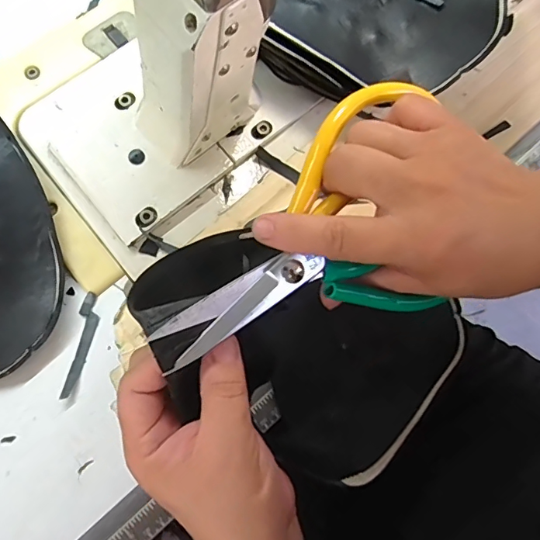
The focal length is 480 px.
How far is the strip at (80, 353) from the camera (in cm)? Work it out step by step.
Edges: (92, 292), (68, 398)
Physical size ≈ 7.5 cm
Size in the image = sqrt((92 - 68)^2 + (398 - 292)^2) = 109 px
Distance = focal length * physical size / size in the image = 480 * 7.5 / 109 = 33.0 cm
